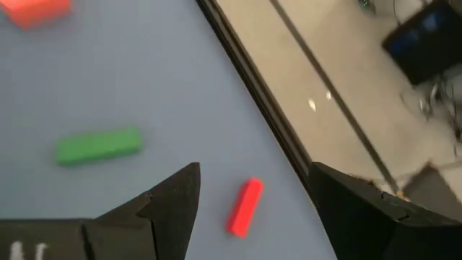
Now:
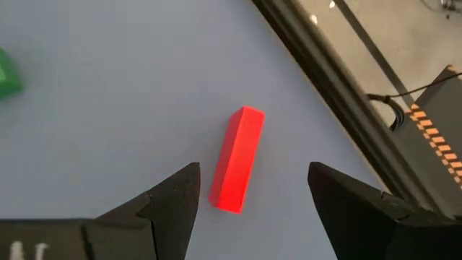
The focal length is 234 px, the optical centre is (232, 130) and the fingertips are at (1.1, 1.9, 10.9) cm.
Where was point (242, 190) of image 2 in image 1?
[246, 221]
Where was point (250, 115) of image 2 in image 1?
[254, 182]
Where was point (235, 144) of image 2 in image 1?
[244, 197]
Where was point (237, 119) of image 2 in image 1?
[247, 183]
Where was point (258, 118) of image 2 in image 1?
[259, 185]
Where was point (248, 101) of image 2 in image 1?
[253, 173]
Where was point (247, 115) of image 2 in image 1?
[252, 181]
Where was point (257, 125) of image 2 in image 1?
[257, 188]
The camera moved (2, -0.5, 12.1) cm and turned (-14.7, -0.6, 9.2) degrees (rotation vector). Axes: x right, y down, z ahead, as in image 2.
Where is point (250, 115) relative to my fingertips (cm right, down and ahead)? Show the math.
In image 1: (254, 182)
Lens distortion: small
With the camera's turn undone = (254, 182) rotated by (14.7, 0.6, -9.2) degrees = (259, 117)
Parallax in x = 259 - 250 = 9 px, too small to triangulate
Estimated depth ~ 13.4 cm
Right of the camera = (x - centre x) * depth / focal length = (250 - 232) * 13.4 / 234 = 1.0 cm
Down from the camera = (y - centre y) * depth / focal length = (115 - 130) * 13.4 / 234 = -0.9 cm
Offset = (right, down, depth) - fingertips = (1.0, -0.9, 13.4) - (1.1, 1.9, 10.9) = (-0.1, -2.8, 2.5) cm
If I closed now, would that point be between the fingertips? no
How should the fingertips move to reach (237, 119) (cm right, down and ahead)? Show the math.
In image 1: (247, 183)
Lens distortion: small, but the shift is too small to rely on once the turn is undone
Estimated depth ~ 13.9 cm
Right of the camera = (x - centre x) * depth / focal length = (237 - 232) * 13.9 / 234 = 0.3 cm
Down from the camera = (y - centre y) * depth / focal length = (119 - 130) * 13.9 / 234 = -0.7 cm
Offset = (right, down, depth) - fingertips = (0.3, -0.7, 13.9) - (1.1, 1.9, 10.9) = (-0.8, -2.6, 3.0) cm
If I closed now, would that point be between the fingertips? no
